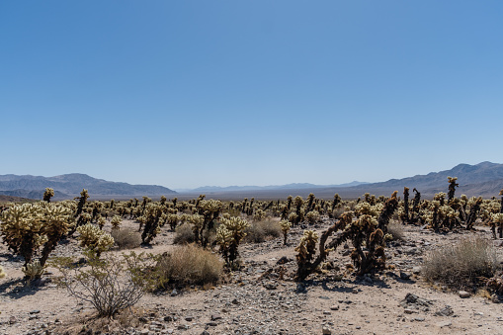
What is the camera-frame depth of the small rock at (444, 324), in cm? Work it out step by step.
Edges: (436, 325), (451, 322)
Physical size across the line of sight: about 35.7 cm
Size in the image = sqrt((451 - 436)^2 + (325 - 322)^2) = 15 px
Focal length: about 270 px
Depth = focal length * physical size / size in the image = 270 * 35.7 / 15 = 642.6 cm
